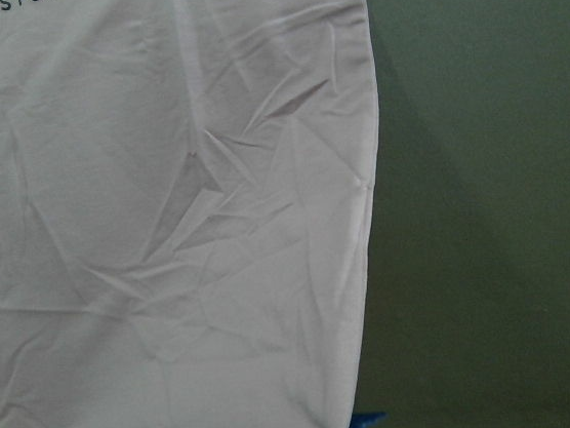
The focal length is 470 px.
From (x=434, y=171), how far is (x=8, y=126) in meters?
0.269

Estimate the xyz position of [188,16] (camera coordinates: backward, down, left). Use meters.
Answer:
(-0.284, -0.117, 0.058)

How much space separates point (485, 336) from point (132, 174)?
0.733 ft

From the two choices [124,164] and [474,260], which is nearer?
[474,260]

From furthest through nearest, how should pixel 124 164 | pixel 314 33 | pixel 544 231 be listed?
pixel 124 164 → pixel 314 33 → pixel 544 231

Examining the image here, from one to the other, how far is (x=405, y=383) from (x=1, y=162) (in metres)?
0.286

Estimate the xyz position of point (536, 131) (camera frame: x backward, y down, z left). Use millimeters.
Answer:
(-245, -43, -132)

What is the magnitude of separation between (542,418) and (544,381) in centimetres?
2.0

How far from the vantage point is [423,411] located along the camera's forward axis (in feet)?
0.846

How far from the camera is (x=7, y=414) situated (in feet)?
0.981

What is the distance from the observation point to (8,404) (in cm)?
30.0

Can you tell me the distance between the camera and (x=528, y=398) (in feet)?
0.807

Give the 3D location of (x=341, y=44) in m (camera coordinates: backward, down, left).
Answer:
(-0.265, -0.095, -0.032)

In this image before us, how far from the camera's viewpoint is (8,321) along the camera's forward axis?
308mm

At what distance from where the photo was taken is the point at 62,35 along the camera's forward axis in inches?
11.98

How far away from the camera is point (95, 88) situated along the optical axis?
0.299 metres

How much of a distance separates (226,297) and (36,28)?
21.4 centimetres

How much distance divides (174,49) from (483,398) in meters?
0.264

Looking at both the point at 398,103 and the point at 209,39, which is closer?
the point at 398,103

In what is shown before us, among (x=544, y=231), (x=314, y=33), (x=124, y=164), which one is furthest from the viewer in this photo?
(x=124, y=164)

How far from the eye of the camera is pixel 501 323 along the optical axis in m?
0.249

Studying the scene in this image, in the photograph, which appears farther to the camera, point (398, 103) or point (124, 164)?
point (124, 164)

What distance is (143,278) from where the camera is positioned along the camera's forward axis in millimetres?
285
